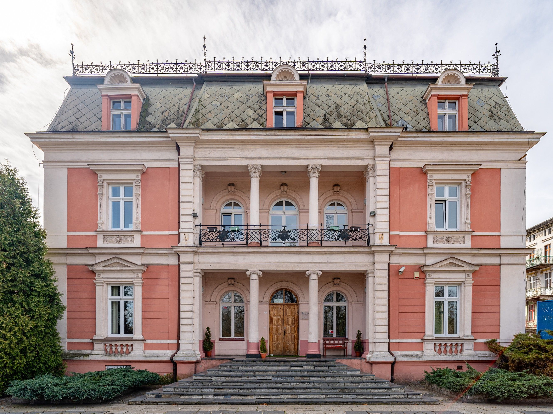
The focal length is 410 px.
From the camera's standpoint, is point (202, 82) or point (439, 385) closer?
point (439, 385)

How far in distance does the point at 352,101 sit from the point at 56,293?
13.2m

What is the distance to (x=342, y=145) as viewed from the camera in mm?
15696

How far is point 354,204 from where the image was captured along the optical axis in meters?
17.3

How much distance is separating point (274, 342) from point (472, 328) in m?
7.59

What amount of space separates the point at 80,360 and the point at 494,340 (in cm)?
1528

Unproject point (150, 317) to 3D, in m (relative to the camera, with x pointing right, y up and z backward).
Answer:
(-4.75, -4.18, -15.24)

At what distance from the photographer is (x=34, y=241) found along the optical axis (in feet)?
44.0

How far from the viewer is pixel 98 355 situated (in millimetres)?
14921

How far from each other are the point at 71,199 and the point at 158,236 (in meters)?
3.77

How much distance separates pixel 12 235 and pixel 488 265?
54.9ft

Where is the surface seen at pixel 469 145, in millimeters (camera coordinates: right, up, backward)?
(7421, 2368, -15701)

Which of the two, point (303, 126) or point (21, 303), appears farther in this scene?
point (303, 126)

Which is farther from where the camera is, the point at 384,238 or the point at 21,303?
the point at 384,238

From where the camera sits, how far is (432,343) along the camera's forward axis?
49.4 feet

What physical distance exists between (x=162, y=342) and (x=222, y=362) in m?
2.41

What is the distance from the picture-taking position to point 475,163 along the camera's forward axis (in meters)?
15.7

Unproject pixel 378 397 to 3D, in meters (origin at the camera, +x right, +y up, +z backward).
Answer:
(3.04, -5.72, -12.22)

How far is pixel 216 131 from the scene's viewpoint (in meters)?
15.5

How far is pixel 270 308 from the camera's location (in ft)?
55.6

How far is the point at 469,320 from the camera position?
15151 mm
